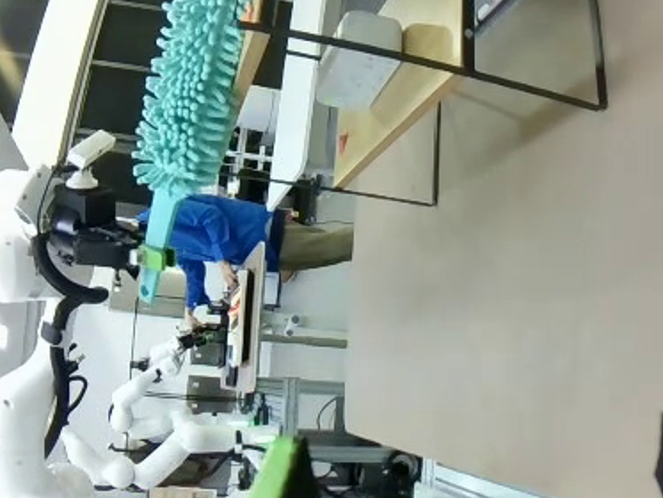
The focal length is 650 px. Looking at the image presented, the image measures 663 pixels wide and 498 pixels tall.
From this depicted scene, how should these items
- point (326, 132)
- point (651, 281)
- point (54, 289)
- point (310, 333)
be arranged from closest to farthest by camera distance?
point (651, 281), point (54, 289), point (326, 132), point (310, 333)

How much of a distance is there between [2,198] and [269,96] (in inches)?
114.91

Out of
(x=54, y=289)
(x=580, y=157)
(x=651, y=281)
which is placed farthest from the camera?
(x=54, y=289)

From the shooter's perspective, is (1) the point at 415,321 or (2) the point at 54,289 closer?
(2) the point at 54,289

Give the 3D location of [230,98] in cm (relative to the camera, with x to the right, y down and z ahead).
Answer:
(-9.5, -13.8, 58.4)

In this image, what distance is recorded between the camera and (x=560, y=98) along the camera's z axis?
0.57 meters

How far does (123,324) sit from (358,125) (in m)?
5.08

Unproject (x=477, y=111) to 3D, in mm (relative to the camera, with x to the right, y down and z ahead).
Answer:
(189, -182, 824)

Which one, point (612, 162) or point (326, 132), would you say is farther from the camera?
point (326, 132)

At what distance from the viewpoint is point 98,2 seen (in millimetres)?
5363

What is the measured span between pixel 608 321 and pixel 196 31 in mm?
448

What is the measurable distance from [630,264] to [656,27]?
0.21 metres

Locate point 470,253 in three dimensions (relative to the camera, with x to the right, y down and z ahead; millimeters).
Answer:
(172, 5, 796)

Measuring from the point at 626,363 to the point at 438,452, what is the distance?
1.234 feet

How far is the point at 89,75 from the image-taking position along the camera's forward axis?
5514mm

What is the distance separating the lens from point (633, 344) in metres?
0.48

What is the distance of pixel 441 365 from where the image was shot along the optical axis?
2.737 feet

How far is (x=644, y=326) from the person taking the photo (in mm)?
474

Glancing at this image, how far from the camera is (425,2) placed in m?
0.65

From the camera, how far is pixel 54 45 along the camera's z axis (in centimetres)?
529.3

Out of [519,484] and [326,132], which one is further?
[326,132]

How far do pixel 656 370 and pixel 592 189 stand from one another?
18.8cm

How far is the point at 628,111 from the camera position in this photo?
20.47 inches
